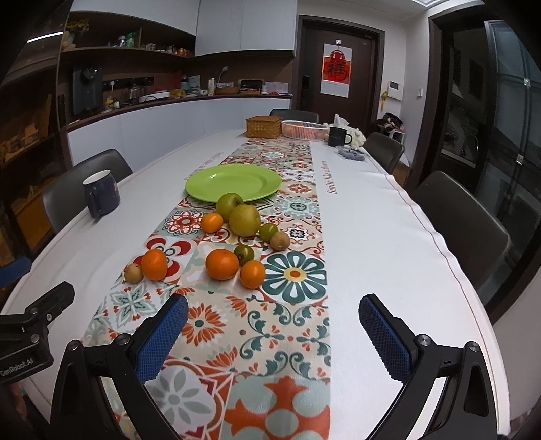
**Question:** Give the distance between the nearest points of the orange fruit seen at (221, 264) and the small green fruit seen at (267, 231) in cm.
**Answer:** Approximately 7 cm

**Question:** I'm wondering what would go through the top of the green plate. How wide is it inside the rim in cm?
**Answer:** Approximately 20 cm

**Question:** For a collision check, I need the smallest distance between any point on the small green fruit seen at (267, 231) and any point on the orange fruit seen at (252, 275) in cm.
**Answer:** Approximately 7 cm

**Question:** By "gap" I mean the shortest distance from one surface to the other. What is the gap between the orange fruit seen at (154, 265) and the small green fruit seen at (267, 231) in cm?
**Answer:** Approximately 14 cm

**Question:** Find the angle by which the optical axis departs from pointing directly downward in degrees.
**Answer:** Approximately 57°

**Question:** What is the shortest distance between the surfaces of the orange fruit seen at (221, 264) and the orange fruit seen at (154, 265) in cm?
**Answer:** Approximately 5 cm

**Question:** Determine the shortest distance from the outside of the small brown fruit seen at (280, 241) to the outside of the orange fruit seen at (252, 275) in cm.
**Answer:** Approximately 5 cm

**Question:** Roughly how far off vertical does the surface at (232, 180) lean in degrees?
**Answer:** Approximately 87°

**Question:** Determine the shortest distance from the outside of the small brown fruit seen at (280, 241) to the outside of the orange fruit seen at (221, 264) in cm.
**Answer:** Approximately 6 cm

